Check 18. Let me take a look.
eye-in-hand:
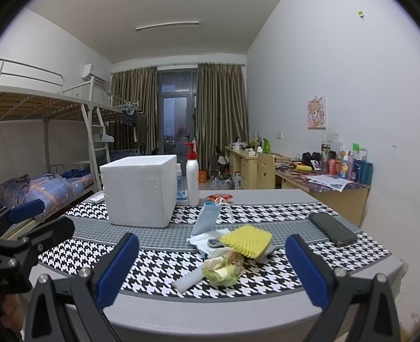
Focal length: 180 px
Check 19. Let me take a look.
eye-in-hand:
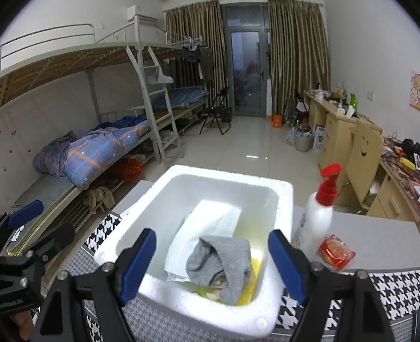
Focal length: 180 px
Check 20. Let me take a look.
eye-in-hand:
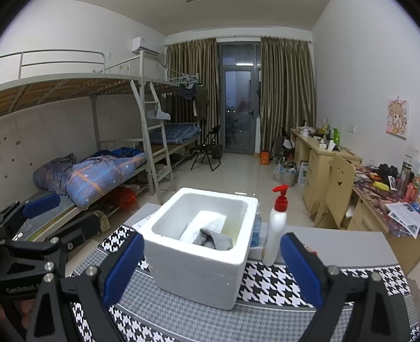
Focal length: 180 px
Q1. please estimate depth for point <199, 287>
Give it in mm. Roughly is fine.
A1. 244 millimetres.

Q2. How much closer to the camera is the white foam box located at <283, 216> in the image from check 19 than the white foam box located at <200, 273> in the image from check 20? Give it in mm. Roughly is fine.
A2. 64 millimetres.

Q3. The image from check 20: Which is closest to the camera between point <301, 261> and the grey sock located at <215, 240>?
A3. Point <301, 261>.

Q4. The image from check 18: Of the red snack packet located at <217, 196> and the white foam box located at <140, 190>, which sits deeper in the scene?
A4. The red snack packet.

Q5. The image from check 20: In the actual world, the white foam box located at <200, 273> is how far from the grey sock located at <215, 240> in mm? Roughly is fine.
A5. 72 millimetres.

